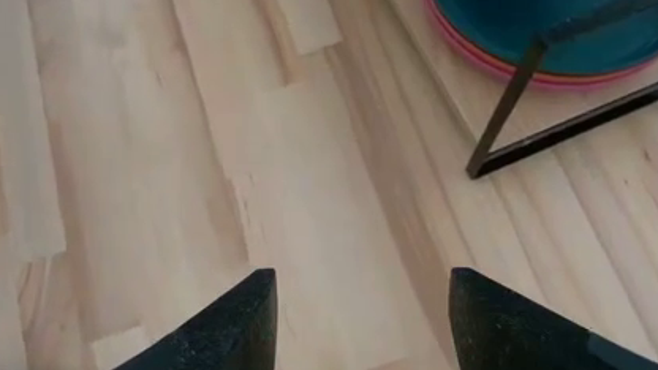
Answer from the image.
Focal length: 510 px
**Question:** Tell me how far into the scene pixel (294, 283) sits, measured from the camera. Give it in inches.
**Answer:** 15.3 inches

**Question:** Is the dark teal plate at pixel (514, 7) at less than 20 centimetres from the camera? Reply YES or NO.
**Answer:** NO

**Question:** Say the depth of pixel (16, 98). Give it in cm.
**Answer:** 45.8 centimetres

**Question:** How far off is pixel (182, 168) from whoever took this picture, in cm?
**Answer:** 42.6 centimetres

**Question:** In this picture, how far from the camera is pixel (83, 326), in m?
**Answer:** 0.385 metres

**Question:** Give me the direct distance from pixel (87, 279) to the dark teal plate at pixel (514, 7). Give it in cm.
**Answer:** 37.7 centimetres

